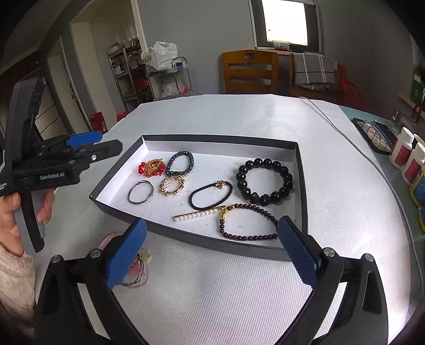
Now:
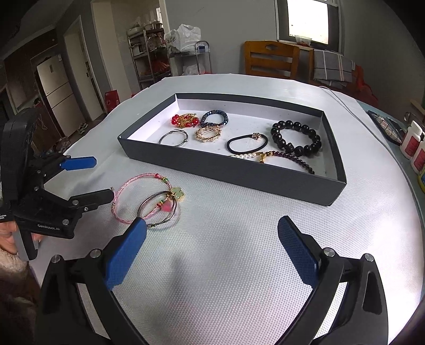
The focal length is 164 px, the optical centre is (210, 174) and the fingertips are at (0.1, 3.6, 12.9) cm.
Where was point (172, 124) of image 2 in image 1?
[139, 173]
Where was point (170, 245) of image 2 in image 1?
[143, 299]
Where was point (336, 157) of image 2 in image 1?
[303, 206]
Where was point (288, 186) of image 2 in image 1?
[246, 250]
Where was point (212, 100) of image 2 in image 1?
[178, 141]
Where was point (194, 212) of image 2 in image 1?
[160, 272]
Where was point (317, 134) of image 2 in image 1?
[289, 173]
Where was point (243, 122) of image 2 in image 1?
[210, 164]
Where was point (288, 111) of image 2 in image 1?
[258, 147]
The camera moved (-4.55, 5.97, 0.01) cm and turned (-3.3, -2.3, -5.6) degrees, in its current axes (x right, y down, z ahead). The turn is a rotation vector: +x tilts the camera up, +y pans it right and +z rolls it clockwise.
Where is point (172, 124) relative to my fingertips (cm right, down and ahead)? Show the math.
Same point in image 1: (139, 173)
Lens distortion: too large to triangulate
Estimated depth: about 27.4 cm
Right of the camera: about -6.7 cm
Down from the camera: about -8.8 cm
From the fingertips = (right, down, depth) - fingertips = (-6.7, -8.8, 27.4) - (0.1, 3.6, 12.9) = (-6.8, -12.4, 14.5) cm
Between the fingers? no
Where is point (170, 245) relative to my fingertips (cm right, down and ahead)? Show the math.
Same point in image 1: (143, 299)
Lens distortion: too large to triangulate
Estimated depth: about 14.1 cm
Right of the camera: about -3.8 cm
Down from the camera: about 6.7 cm
From the fingertips = (right, down, depth) - fingertips = (-3.8, 6.7, 14.1) - (0.1, 3.6, 12.9) = (-3.9, 3.1, 1.2) cm
Between the fingers? no
